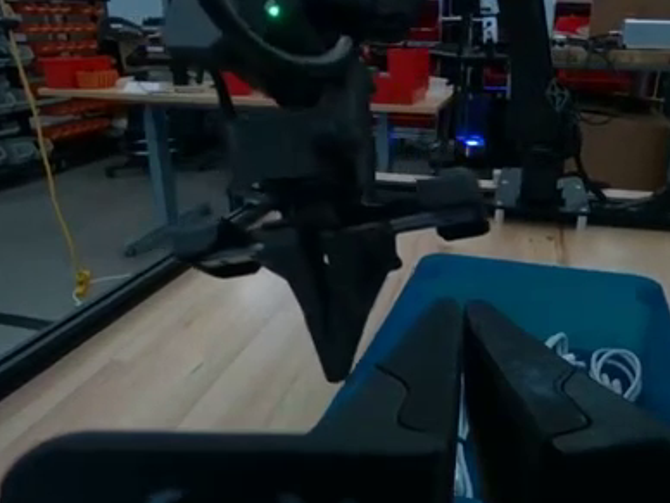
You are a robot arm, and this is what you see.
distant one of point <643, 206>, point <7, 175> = point <7, 175>
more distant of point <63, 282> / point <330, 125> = point <63, 282>
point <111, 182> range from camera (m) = 4.3
